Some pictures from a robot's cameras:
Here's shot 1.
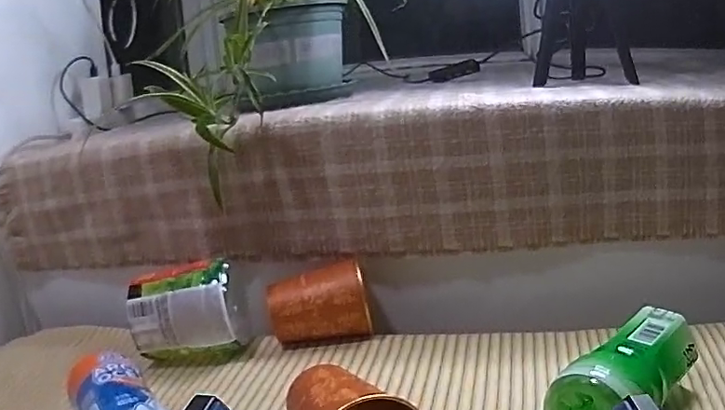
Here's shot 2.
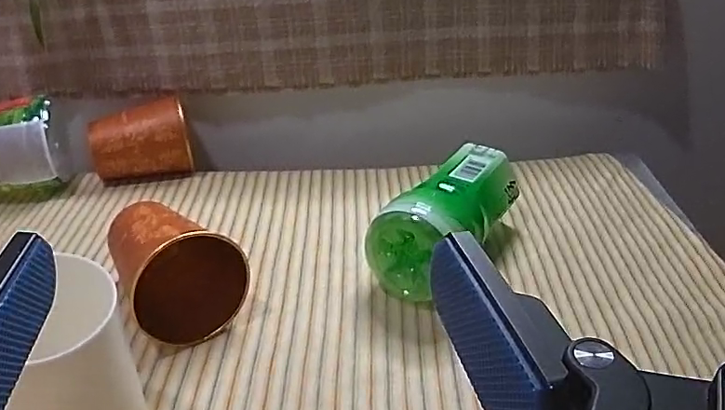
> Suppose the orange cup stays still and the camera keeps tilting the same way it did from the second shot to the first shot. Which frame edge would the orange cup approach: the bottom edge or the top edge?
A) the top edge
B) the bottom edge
B) the bottom edge
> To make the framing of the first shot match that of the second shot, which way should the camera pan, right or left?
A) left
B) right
B) right
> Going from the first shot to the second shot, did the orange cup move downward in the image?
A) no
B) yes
A) no
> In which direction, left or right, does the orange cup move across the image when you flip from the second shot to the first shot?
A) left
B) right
B) right
